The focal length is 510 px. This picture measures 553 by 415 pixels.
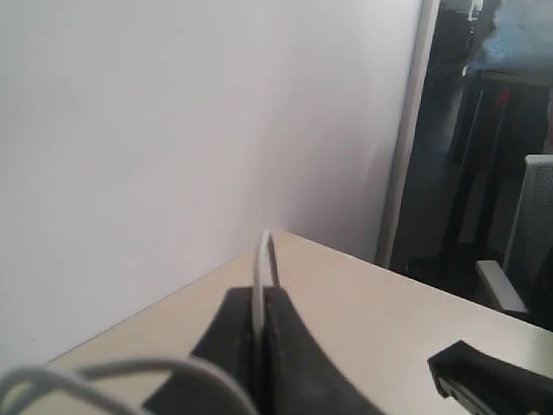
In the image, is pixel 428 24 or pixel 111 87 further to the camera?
pixel 428 24

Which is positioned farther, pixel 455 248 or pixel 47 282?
pixel 455 248

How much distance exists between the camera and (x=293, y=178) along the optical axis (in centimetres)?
102.6

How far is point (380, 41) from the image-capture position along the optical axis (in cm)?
115.1

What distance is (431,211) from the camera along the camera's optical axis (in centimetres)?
300.5

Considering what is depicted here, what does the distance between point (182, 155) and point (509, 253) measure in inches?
34.69

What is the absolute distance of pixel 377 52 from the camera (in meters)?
1.16

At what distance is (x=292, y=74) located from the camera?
0.90 metres

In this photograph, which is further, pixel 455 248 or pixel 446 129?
pixel 446 129

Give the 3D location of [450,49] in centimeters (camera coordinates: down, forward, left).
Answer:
(-103.6, 338.2, -113.7)

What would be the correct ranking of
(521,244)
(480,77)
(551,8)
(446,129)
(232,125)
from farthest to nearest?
1. (446,129)
2. (480,77)
3. (551,8)
4. (521,244)
5. (232,125)

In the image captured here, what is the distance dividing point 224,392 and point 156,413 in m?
0.01

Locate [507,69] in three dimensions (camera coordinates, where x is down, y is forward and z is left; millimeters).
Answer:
(-851, 3198, -1417)

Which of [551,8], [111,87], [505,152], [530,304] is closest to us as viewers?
[111,87]

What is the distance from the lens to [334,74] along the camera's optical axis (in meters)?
1.02

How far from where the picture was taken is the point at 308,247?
3.355 ft

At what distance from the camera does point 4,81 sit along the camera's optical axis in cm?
48.7

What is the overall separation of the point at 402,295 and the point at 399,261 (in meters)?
1.60

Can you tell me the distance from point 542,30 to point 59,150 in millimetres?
3223

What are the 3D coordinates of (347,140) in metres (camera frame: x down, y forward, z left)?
(-0.153, 1.175, -0.163)

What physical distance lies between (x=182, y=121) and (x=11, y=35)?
26.4 centimetres

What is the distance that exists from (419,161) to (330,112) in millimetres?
2689

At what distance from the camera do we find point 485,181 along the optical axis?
2425 mm
